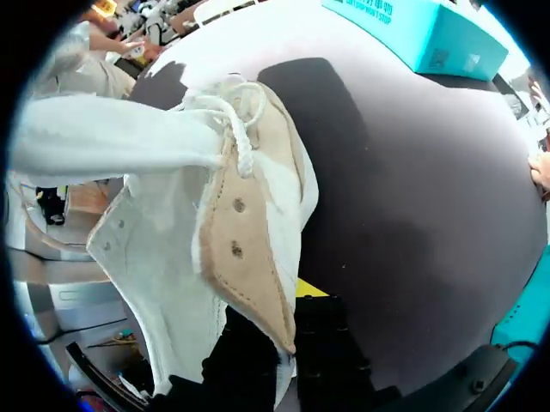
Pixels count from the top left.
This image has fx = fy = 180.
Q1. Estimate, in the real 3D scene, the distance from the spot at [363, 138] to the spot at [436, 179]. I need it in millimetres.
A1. 91 mm.

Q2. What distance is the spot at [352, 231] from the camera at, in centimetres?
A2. 15.4 cm.

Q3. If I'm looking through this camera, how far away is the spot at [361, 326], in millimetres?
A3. 139 mm.

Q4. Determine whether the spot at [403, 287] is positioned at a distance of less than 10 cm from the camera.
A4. No.

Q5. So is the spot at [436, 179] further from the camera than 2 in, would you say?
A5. Yes.

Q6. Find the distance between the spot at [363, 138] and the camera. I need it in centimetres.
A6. 16.2 cm.

